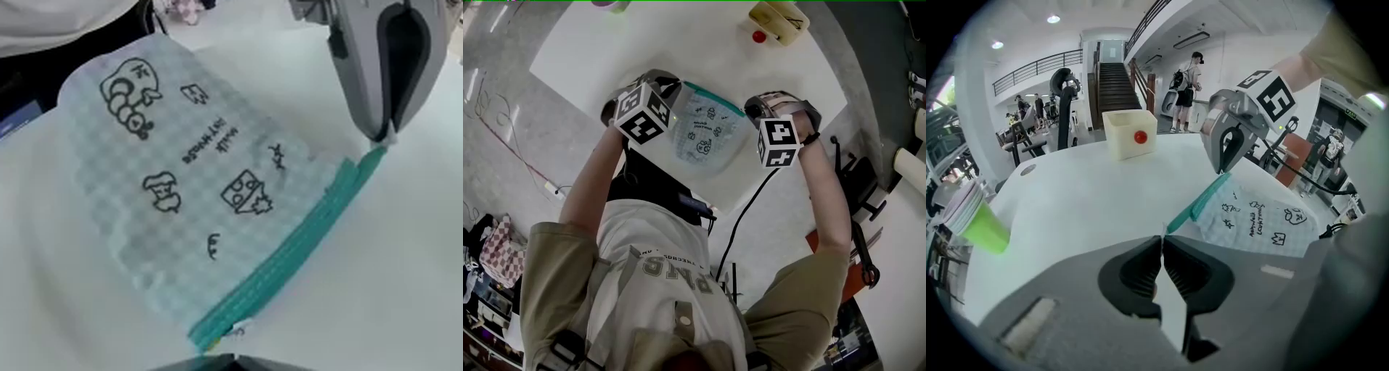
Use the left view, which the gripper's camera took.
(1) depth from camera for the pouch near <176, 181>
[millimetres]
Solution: 131
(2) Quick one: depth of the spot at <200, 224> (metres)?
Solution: 0.129
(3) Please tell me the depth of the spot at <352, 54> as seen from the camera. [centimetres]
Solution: 13.5
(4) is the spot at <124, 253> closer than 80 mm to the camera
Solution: No.
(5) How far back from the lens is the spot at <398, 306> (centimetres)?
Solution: 11.5
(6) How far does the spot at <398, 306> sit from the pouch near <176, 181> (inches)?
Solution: 6.0
